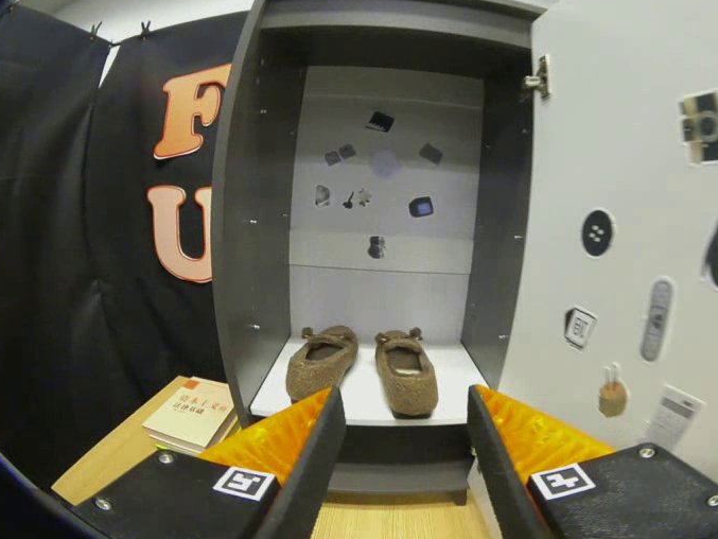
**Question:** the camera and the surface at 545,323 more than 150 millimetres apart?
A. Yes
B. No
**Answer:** A. Yes

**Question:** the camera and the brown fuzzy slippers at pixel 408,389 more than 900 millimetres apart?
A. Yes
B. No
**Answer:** B. No

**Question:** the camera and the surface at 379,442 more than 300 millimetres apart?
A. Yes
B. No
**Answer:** A. Yes

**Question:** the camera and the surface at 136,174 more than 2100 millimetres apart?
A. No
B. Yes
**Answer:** A. No

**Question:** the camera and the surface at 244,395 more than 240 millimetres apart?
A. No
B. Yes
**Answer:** B. Yes

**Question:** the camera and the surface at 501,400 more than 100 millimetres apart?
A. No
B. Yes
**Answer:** B. Yes

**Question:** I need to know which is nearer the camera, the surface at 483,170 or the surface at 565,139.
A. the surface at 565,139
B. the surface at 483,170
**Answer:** A. the surface at 565,139

